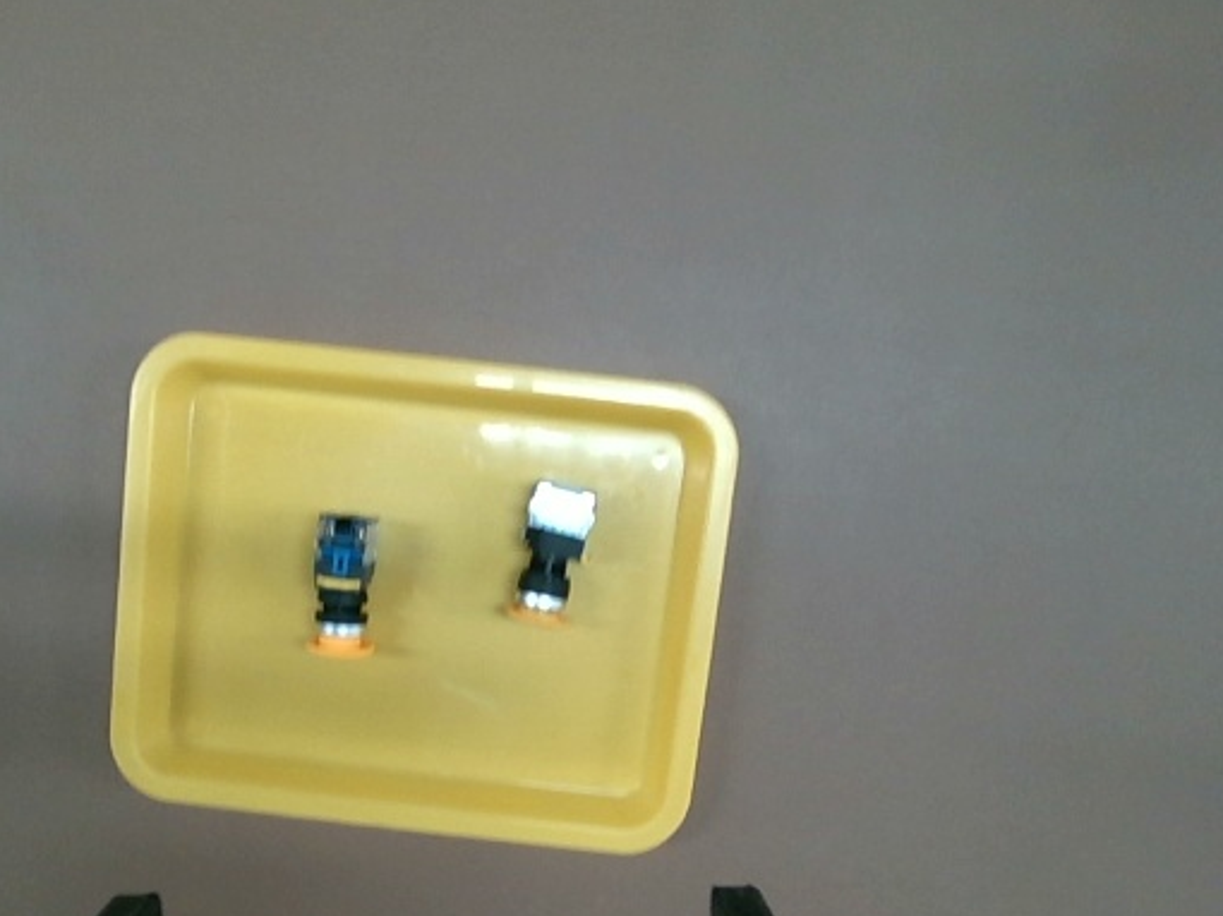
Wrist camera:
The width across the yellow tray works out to 0.33 metres.
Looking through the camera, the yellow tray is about 0.55 metres away.
